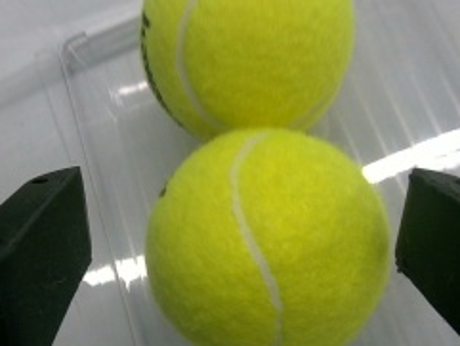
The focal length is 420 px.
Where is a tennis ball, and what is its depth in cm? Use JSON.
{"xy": [266, 253], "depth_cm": 9.1}
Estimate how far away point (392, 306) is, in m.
0.141
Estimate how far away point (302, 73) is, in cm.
11.1
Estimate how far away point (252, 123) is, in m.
0.118
